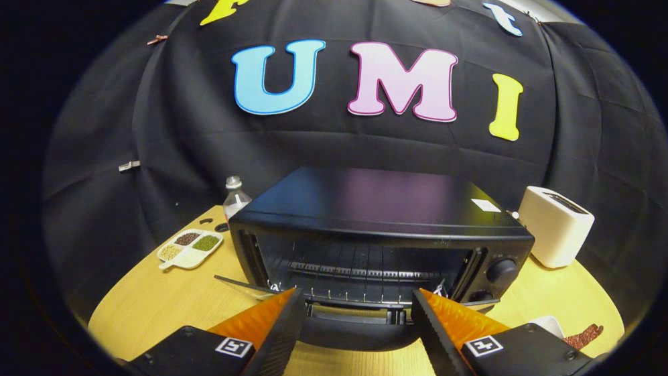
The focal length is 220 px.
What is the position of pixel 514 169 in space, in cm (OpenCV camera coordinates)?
(71.4, -10.9, 66.1)

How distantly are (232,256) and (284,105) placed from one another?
1.703 feet

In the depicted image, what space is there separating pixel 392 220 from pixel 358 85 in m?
0.586

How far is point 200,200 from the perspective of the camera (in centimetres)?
71.6

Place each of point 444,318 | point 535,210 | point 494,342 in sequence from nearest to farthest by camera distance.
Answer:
point 494,342
point 444,318
point 535,210

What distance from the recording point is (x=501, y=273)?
0.157m

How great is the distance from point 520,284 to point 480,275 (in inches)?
10.03

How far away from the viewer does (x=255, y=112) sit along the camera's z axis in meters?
0.646

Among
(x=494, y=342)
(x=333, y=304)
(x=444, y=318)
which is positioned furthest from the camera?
(x=333, y=304)

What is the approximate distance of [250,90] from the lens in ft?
2.032

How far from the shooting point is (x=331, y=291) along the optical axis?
296mm

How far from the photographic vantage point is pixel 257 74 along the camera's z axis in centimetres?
59.9

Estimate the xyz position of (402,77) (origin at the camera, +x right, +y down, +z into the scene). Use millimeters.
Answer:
(205, -416, 600)

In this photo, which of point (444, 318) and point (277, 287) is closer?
point (444, 318)

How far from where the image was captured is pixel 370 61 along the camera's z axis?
1.935 ft

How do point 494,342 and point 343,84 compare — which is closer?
point 494,342

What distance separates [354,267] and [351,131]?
495 mm

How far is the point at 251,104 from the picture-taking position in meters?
0.637

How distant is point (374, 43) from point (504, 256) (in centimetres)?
75.1

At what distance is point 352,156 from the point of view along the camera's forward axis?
69.4cm

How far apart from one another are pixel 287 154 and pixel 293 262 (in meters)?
0.462

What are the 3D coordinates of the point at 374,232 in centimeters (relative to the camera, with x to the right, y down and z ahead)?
(3.4, 4.3, 18.0)

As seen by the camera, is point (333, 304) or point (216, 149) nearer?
point (333, 304)
